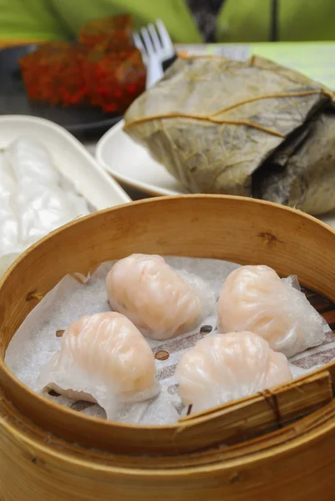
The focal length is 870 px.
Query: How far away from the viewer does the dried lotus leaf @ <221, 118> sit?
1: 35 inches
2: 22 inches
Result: 2
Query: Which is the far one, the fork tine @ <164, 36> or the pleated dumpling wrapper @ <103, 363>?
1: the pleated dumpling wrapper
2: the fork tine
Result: 2
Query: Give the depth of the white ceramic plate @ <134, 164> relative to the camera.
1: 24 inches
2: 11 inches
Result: 1
